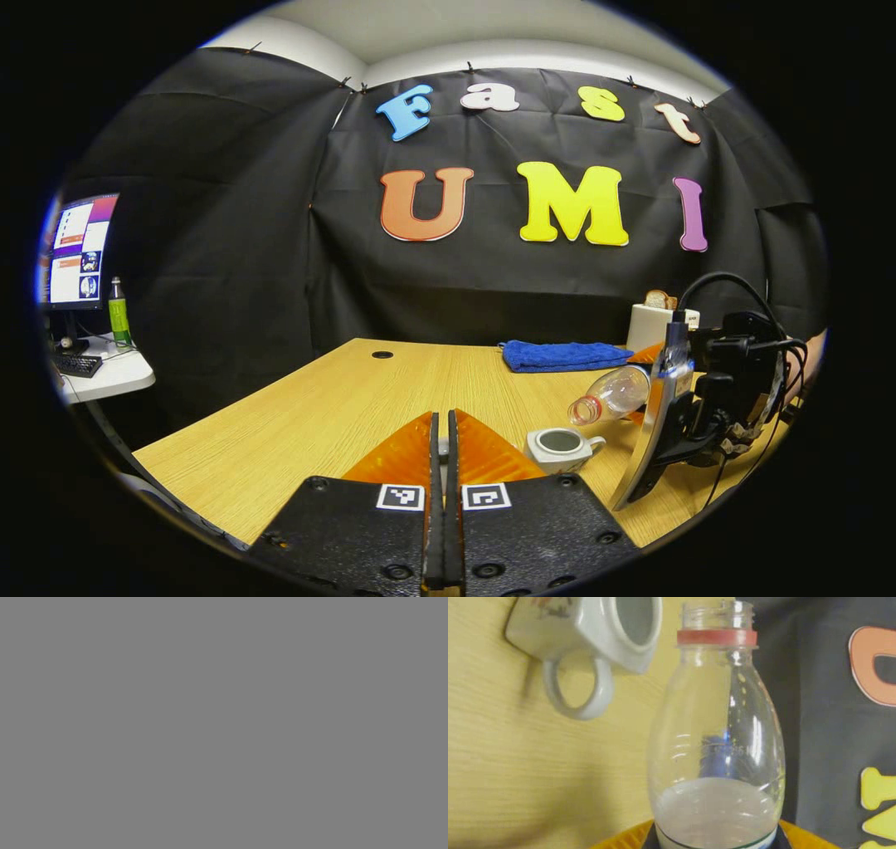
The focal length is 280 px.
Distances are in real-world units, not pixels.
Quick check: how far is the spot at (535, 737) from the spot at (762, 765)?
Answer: 11.8 cm
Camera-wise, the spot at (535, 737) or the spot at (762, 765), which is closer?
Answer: Looks like the spot at (762, 765).
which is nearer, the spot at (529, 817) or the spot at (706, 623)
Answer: The spot at (706, 623) sits closer.
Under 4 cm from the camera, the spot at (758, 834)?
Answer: no
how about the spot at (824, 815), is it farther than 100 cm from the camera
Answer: no
